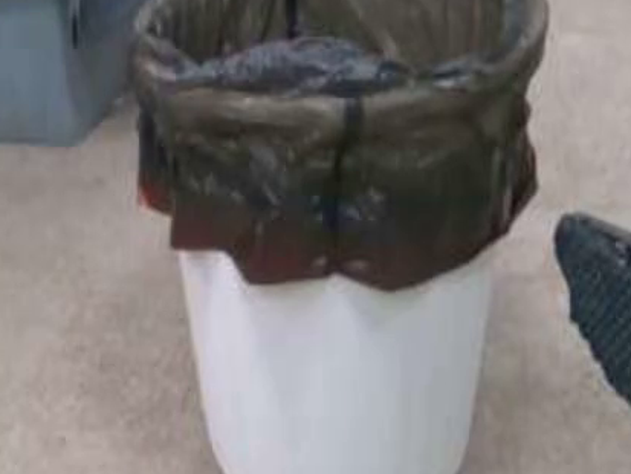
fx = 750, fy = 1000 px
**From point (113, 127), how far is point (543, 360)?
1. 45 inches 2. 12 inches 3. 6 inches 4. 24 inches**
4

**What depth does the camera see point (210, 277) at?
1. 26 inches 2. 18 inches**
2

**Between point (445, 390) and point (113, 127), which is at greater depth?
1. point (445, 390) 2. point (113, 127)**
2

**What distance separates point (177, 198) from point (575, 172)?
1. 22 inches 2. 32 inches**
1

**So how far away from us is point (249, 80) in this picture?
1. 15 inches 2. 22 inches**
1

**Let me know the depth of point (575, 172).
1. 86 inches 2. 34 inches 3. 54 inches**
2

